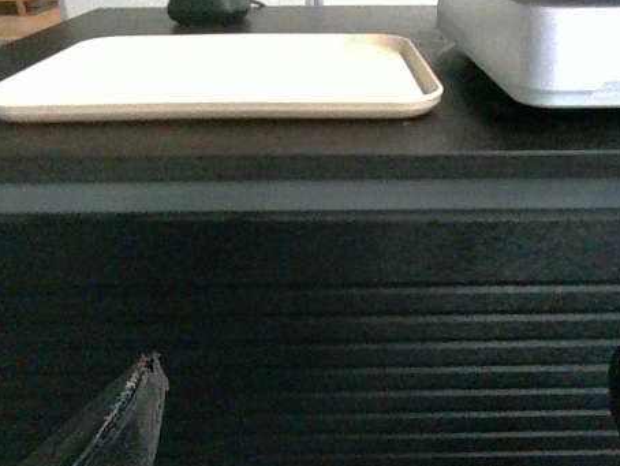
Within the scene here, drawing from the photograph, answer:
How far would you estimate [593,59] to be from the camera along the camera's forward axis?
0.298 m

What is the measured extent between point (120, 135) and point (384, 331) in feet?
0.673

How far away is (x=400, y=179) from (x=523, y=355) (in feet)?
0.500

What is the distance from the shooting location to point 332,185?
315 millimetres

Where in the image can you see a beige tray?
(215, 74)

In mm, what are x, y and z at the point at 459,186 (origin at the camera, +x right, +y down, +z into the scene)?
(86, -27, 311)

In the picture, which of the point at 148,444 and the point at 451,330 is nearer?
the point at 148,444

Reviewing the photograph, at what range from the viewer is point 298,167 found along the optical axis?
0.310 metres

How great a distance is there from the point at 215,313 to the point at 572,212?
0.730 ft

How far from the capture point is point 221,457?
40.8cm

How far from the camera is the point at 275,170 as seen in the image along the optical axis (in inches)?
12.23

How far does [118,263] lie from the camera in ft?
1.094

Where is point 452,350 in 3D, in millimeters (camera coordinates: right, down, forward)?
(95, 78, 358)

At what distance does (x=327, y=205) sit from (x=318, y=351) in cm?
10.0

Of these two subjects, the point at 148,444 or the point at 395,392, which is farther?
the point at 395,392

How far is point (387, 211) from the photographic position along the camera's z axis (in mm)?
322

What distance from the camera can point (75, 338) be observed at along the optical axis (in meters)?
0.360
